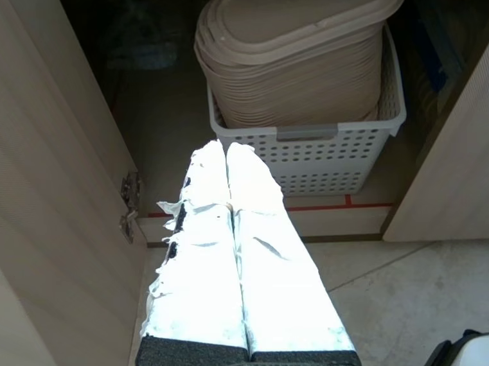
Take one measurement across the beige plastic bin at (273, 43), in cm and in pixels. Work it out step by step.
True size ≈ 22.9 cm
Endpoints: (195, 49), (381, 36)
Size in pixels = √((381 - 195)² + (49 - 36)²) = 186 px
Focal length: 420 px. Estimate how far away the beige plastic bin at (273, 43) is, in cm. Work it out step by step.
Distance = focal length × true size / size in pixels = 420 × 22.9 / 186 = 51.7 cm
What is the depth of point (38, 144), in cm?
40.2
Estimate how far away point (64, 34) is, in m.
0.465
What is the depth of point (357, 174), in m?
0.661
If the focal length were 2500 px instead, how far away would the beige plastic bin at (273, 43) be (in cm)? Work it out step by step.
Distance = focal length × true size / size in pixels = 2500 × 22.9 / 186 = 307.8 cm
